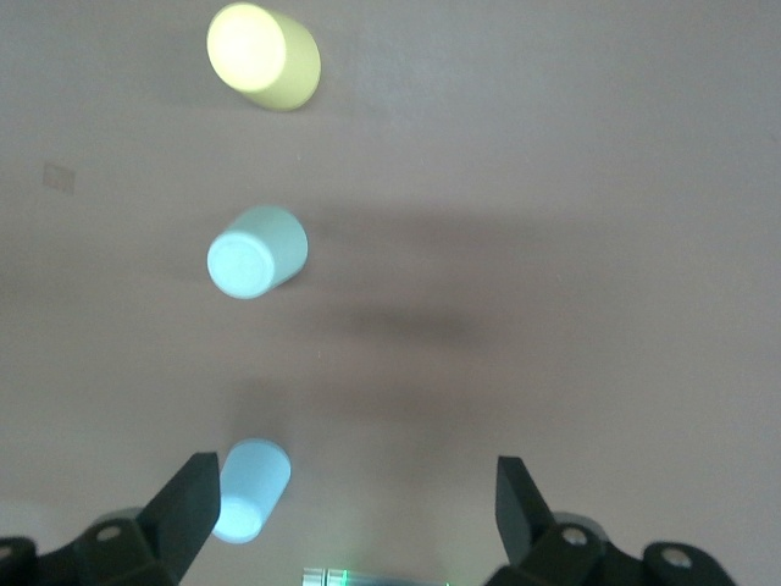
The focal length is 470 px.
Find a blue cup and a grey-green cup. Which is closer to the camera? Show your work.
Blue cup: at (250, 488), depth ≈ 46.5 cm
Grey-green cup: at (253, 253), depth ≈ 37.5 cm
Comparison: 37.5 < 46.5
Closer: grey-green cup
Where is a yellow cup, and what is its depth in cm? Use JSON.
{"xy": [264, 55], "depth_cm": 33.1}
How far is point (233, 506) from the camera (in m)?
0.44
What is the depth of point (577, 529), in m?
0.11
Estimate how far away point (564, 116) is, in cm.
41.2
